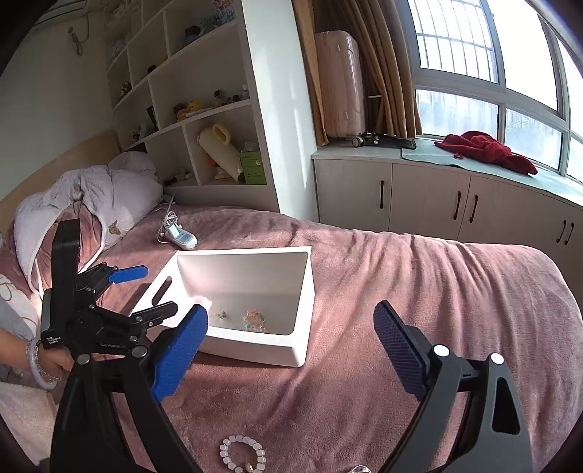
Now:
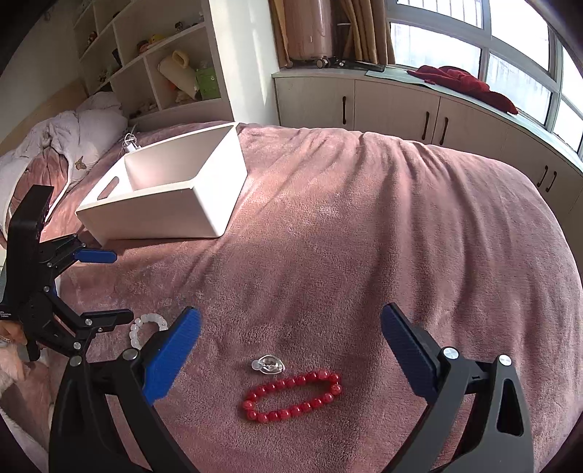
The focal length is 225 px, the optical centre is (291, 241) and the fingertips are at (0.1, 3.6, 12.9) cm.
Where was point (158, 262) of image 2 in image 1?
[240, 388]
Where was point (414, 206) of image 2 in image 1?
[466, 330]
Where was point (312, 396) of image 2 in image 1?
out of view
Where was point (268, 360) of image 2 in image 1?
[359, 468]
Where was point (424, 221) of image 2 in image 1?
[473, 346]
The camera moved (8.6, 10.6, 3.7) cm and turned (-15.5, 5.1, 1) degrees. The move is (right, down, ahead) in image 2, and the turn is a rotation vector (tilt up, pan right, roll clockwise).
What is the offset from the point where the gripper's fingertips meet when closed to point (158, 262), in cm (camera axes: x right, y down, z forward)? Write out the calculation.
Same point in image 1: (240, 388)
Lens distortion: too large to triangulate
Estimated depth ≈ 27.1 cm
Right of the camera ≈ -18.4 cm
Down from the camera ≈ 2.9 cm
Offset = (right, down, depth) - fingertips = (-18.4, 2.9, 27.1) - (0.1, 3.6, 12.9) = (-18.5, -0.7, 14.2) cm
Between the fingers? no
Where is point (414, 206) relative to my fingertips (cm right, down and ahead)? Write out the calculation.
Same point in image 1: (466, 330)
Lens distortion: too large to triangulate
Estimated depth ≈ 25.9 cm
Right of the camera ≈ 16.1 cm
Down from the camera ≈ -4.7 cm
Offset = (right, down, depth) - fingertips = (16.1, -4.7, 25.9) - (0.1, 3.6, 12.9) = (16.0, -8.3, 13.0) cm
Between the fingers? no
